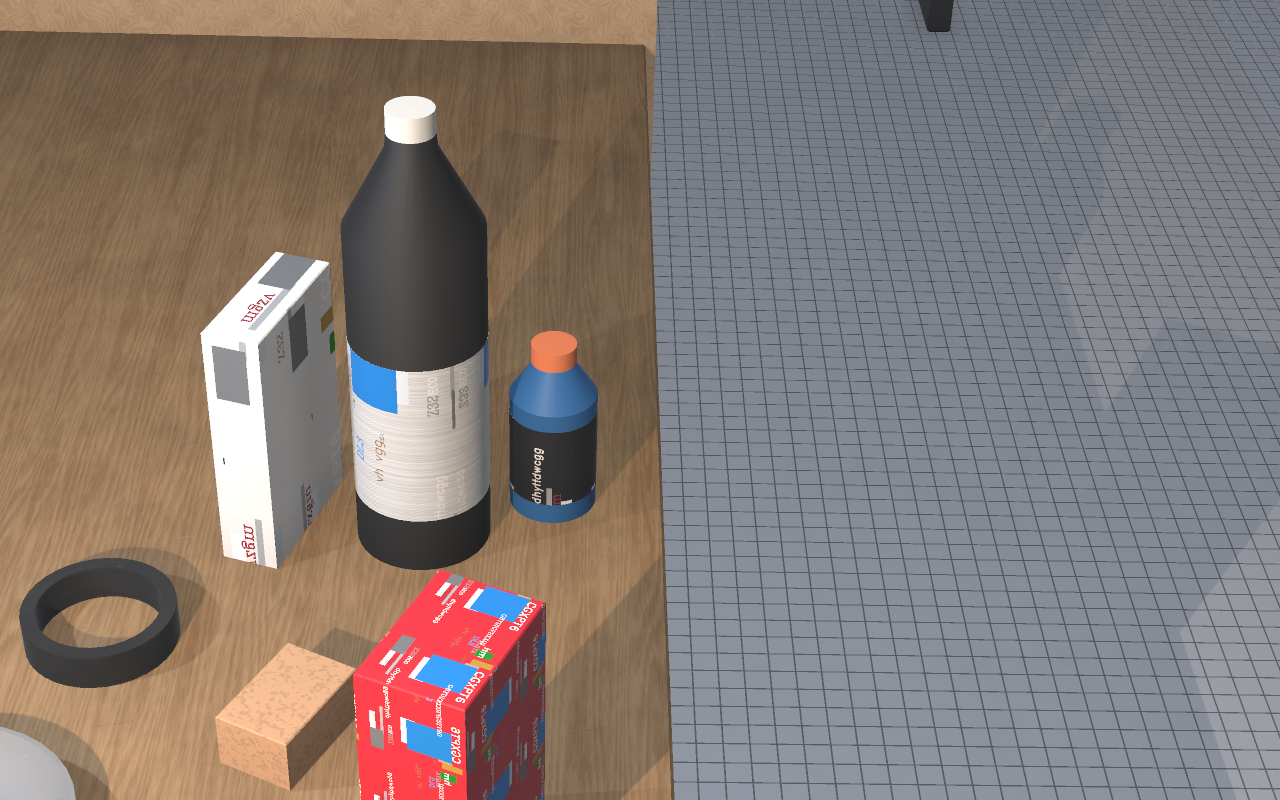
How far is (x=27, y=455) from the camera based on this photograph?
57.42 inches

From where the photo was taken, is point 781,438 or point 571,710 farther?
point 781,438

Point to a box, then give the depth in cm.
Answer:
(274, 407), 130.9 cm

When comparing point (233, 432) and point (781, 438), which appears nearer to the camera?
point (233, 432)

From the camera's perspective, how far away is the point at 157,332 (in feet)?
5.216

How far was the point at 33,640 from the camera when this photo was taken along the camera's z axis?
1267 mm

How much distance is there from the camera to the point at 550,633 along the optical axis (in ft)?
4.341

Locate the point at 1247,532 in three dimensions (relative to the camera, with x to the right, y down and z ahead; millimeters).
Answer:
(703, 153, 2445)

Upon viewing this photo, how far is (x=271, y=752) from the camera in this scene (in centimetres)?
119.3

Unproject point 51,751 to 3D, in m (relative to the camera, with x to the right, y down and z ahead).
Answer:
(-0.330, 0.197, 1.186)

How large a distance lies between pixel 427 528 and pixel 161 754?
226 mm

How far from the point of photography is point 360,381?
4.278ft

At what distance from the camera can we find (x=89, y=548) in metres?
1.378

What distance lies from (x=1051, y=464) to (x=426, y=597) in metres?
1.579

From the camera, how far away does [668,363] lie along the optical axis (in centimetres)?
269.7

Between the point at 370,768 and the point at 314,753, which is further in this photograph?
the point at 314,753

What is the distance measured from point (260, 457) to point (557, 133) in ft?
2.100

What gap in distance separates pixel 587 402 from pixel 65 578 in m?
0.347
